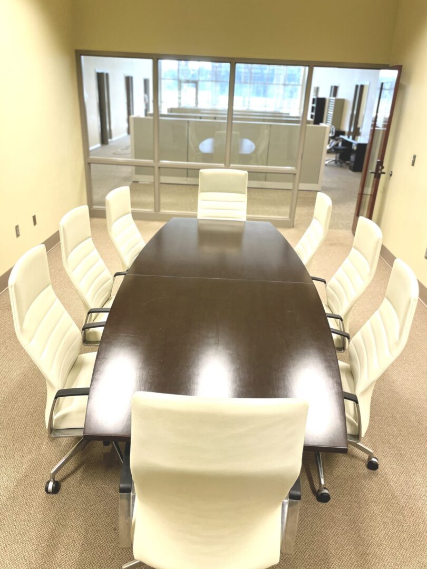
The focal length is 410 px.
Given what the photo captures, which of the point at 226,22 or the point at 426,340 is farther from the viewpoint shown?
the point at 226,22

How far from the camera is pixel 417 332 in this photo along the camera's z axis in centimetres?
354

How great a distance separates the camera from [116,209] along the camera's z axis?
3148 mm

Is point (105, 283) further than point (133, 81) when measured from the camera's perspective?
No

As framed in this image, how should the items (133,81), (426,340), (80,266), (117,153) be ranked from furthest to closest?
(133,81)
(117,153)
(426,340)
(80,266)

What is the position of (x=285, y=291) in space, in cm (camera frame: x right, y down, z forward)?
(43, 4, 246)

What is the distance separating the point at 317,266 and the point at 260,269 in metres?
2.21

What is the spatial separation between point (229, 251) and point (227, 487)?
2132 millimetres

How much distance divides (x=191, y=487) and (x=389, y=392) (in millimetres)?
2136

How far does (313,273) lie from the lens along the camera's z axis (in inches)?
182

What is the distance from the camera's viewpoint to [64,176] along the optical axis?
5285 mm

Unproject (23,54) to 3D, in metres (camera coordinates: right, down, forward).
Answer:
(-1.86, -2.26, 4.04)

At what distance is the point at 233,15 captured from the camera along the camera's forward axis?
16.8 ft

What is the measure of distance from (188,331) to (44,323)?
26.3 inches

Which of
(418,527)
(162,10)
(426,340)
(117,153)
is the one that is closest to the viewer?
(418,527)

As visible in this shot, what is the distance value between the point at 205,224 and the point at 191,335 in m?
1.90

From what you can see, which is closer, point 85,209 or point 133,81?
point 85,209

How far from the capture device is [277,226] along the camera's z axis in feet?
20.0

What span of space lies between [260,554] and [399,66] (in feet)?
17.1

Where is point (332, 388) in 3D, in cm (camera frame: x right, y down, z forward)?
(48, 42, 166)

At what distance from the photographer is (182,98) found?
5609 millimetres

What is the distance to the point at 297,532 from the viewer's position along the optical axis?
1.89 meters

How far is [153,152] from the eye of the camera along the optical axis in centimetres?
583
